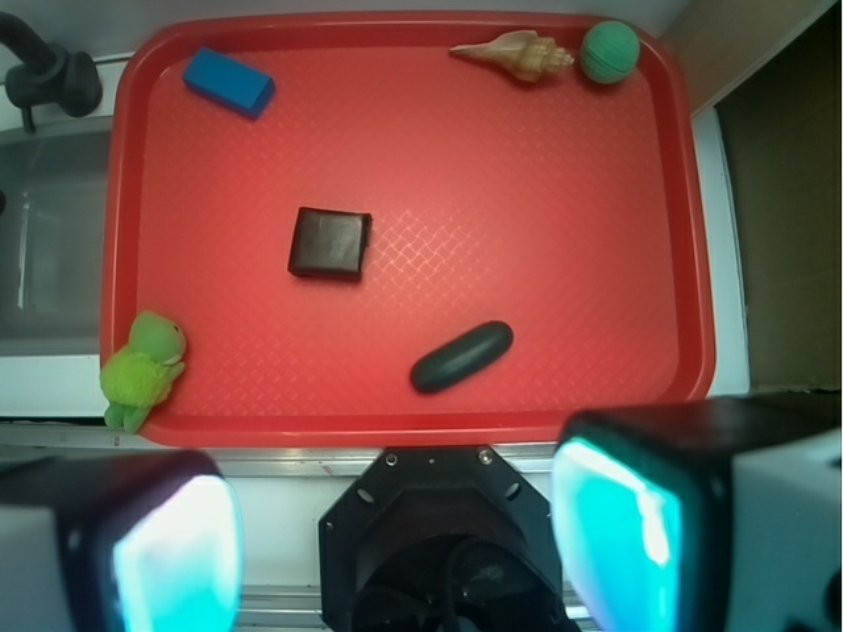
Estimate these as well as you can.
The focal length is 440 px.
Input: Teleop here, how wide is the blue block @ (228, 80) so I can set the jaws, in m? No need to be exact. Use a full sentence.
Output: To grasp the blue block @ (228, 80), the gripper must open about 0.03 m.
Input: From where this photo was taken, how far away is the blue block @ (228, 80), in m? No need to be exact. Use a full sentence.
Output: The depth of the blue block @ (228, 80) is 0.30 m.
